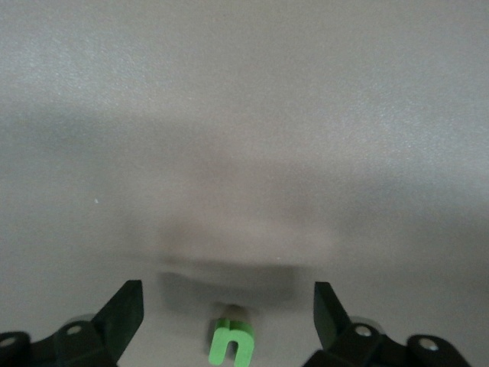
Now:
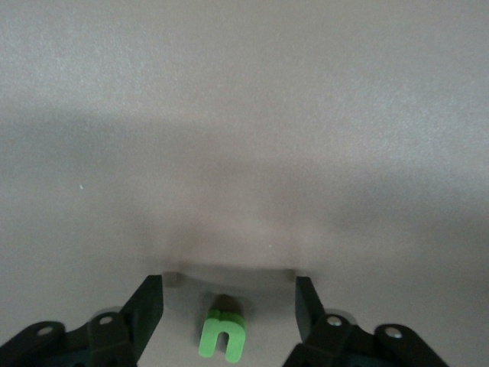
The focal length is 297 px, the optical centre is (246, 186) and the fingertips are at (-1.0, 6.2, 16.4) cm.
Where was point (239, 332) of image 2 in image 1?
[248, 340]
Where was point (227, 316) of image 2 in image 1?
[236, 325]
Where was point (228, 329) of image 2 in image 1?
[238, 338]
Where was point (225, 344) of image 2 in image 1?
[234, 353]
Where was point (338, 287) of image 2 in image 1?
[342, 288]
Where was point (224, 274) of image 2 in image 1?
[228, 276]
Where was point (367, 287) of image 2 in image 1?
[375, 288]
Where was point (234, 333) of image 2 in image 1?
[243, 342]
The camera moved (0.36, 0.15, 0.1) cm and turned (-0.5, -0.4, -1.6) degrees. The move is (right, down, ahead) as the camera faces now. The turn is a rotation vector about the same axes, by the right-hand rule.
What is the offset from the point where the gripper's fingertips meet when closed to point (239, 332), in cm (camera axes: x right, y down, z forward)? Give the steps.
Same point in image 1: (248, 340)
Lens distortion: small
With the camera's turn undone = (248, 340) rotated by (0.5, 0.4, 1.6) degrees = (246, 337)
Parallax in x = 246 - 239 = 7 px, too small to triangulate
Depth: about 15.0 cm
Right of the camera = (x - centre x) * depth / focal length = (239 - 246) * 15.0 / 297 = -0.4 cm
Down from the camera = (y - centre y) * depth / focal length = (332 - 186) * 15.0 / 297 = 7.4 cm
From the fingertips = (right, down, depth) - fingertips = (-0.4, 7.4, 15.0) - (-1.0, 6.2, 16.4) = (0.6, 1.2, -1.4) cm
Would the fingertips close on that exact spot? maybe
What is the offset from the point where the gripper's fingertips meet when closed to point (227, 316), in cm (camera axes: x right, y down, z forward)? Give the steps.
Same point in image 1: (236, 325)
Lens distortion: small
With the camera's turn undone = (236, 325) rotated by (0.5, 0.4, 1.6) degrees = (234, 322)
Parallax in x = 234 - 227 = 7 px, too small to triangulate
Depth: about 15.4 cm
Right of the camera = (x - centre x) * depth / focal length = (227 - 246) * 15.4 / 297 = -1.0 cm
Down from the camera = (y - centre y) * depth / focal length = (316 - 186) * 15.4 / 297 = 6.7 cm
From the fingertips = (right, down, depth) - fingertips = (-1.0, 6.7, 15.4) - (-1.0, 6.2, 16.4) = (0.0, 0.5, -1.0) cm
Would the fingertips close on that exact spot? yes
